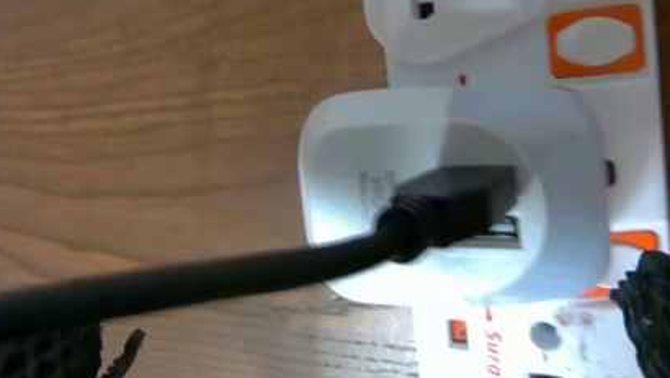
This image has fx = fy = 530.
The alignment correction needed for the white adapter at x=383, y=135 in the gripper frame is 1 cm to the right and 2 cm up.
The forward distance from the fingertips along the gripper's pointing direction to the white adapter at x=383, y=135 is 3 cm.
